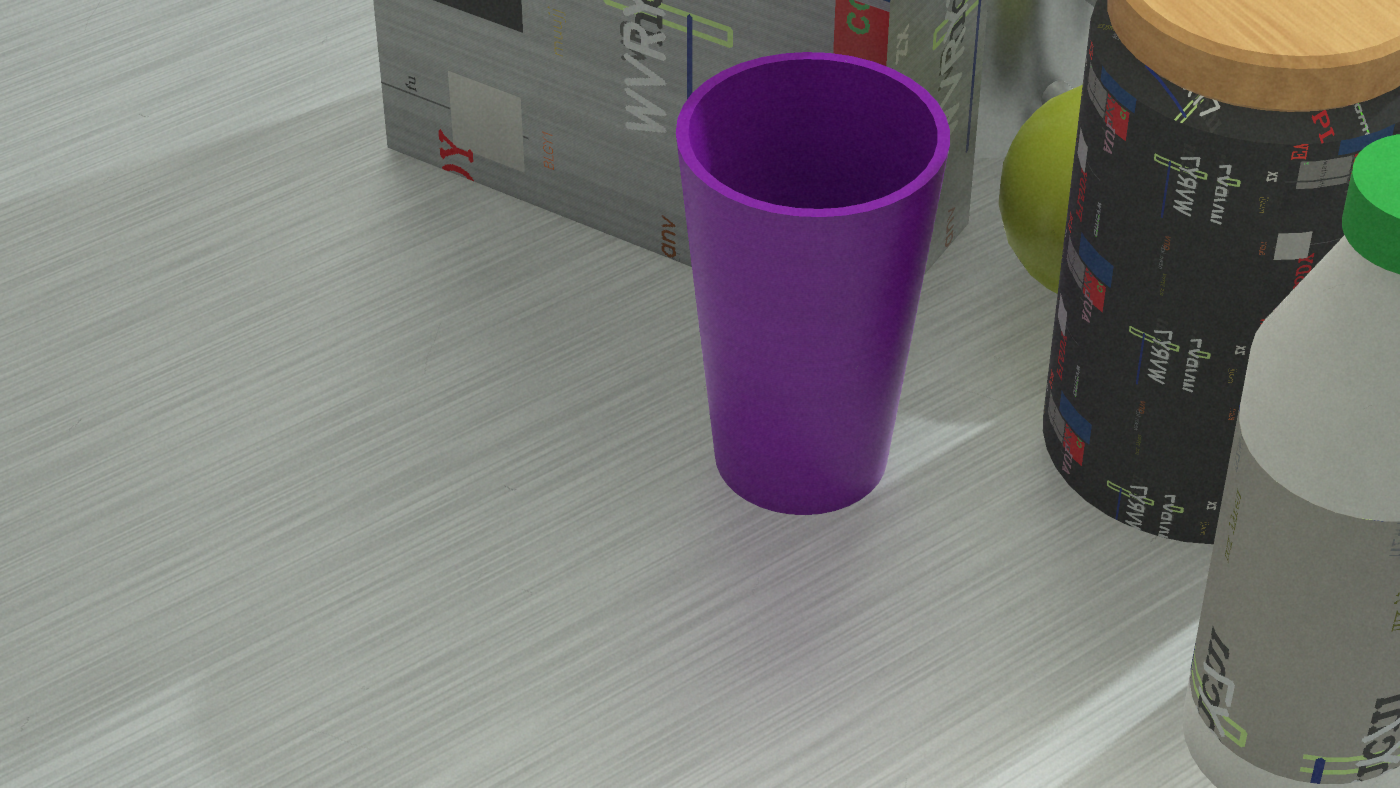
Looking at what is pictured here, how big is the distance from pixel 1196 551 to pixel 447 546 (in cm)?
19.1

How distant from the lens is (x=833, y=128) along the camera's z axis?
2.191 feet

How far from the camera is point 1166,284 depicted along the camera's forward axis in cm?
62.4

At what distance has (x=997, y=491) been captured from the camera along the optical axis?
2.284 ft

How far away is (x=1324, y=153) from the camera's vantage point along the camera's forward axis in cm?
59.1

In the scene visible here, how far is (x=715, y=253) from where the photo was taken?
63.4 cm

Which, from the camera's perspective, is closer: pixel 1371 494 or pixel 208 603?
pixel 1371 494

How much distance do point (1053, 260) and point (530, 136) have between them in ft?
0.510

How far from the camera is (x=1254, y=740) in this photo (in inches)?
23.79

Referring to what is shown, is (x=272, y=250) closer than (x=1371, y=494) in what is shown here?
No

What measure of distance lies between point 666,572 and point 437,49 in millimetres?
183

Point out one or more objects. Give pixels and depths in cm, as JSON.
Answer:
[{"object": "cup", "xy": [805, 273], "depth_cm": 62.5}]

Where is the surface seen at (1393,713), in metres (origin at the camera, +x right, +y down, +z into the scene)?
(0.154, 0.071, 0.592)

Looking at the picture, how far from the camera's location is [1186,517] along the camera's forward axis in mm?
669

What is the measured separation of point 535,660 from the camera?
0.652m

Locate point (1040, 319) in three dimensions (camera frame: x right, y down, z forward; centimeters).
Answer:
(9.5, -2.1, 74.7)

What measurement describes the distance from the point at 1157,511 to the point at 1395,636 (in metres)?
0.106

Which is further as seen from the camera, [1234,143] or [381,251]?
[381,251]
